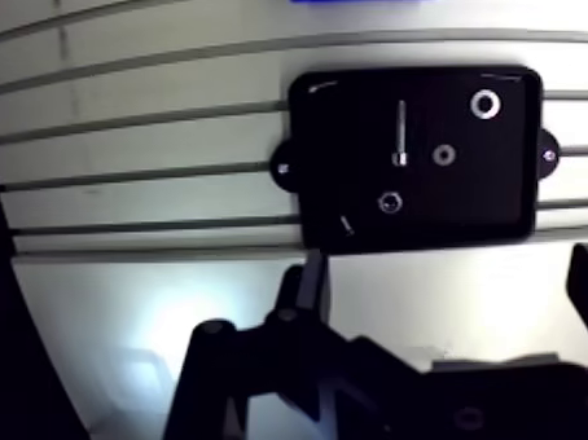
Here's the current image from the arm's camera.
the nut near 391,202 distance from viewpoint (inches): 16.3
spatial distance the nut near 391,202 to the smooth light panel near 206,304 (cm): 20.1
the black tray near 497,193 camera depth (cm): 41.5
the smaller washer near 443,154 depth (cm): 40.2
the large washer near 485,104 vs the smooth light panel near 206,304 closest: large washer
